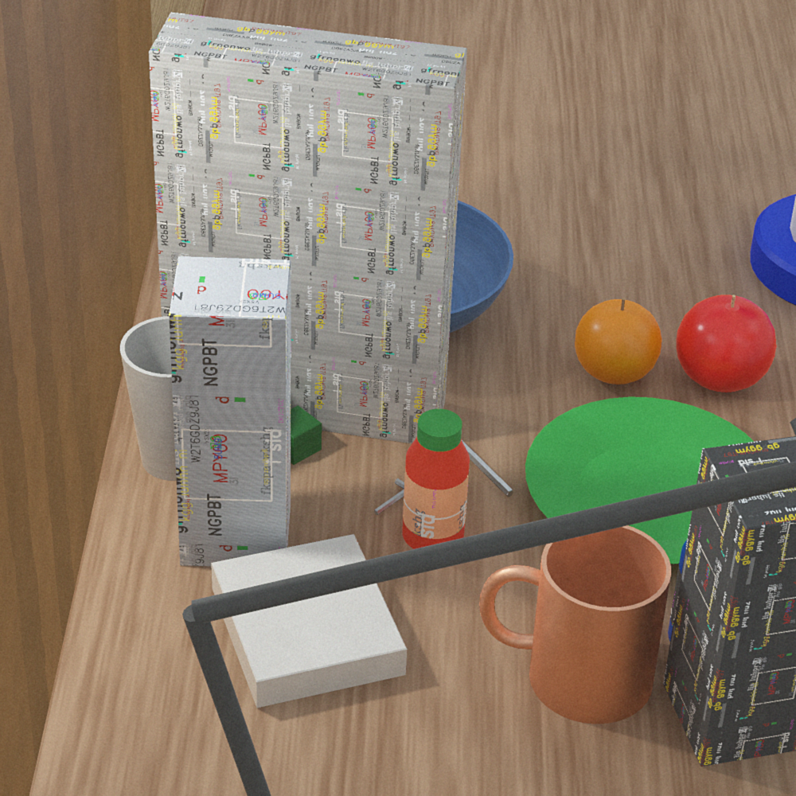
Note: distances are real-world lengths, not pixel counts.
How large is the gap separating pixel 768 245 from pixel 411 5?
53.6cm

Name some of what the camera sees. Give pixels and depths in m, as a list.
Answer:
- box (321, 198): 1.410 m

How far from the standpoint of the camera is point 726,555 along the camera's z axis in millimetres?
1207

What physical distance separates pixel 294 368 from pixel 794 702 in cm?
44.6

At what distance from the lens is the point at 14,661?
206.8cm

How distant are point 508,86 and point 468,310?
0.430 meters

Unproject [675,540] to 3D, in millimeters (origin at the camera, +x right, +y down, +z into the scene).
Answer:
(195, 100, 1453)

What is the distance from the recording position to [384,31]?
6.604 ft

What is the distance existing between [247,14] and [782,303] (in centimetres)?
64.8

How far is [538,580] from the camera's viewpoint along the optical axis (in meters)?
1.303

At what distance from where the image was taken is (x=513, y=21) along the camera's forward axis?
2.038m

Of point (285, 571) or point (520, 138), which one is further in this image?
point (520, 138)

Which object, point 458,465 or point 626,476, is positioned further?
point 626,476

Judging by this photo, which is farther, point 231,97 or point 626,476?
point 626,476

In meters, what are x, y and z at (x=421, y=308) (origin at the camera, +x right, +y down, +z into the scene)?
(0.016, -0.063, 1.453)

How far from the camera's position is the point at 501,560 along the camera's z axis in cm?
143.9

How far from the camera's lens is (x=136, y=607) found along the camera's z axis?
1391 millimetres

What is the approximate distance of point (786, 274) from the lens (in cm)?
167.1
